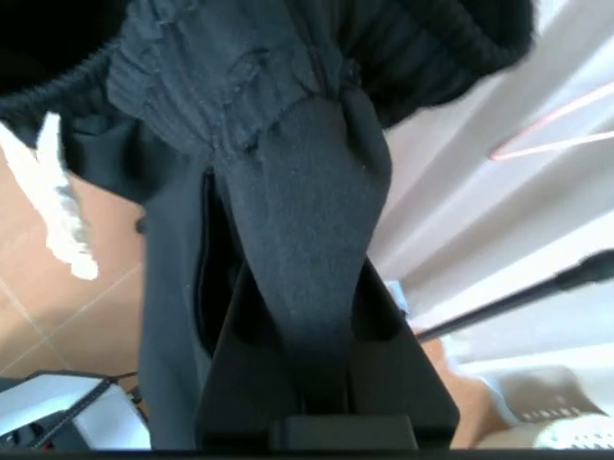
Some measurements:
**How far away does the spot at pixel (586, 90) sit from the point where this was shot in mm?**
607 millimetres.

**Pick the farther one: the spot at pixel (560, 239) or the spot at pixel (17, 311).**
The spot at pixel (17, 311).

**Straight-line distance, the spot at pixel (65, 387) to the spot at pixel (613, 50) in mm?**
1049 millimetres.

**Say which is nearer to the lens: the spot at pixel (613, 50) or the spot at pixel (537, 230).**
The spot at pixel (613, 50).

**For the spot at pixel (7, 316) and the spot at pixel (65, 387), which is farther from the camera?**
The spot at pixel (7, 316).

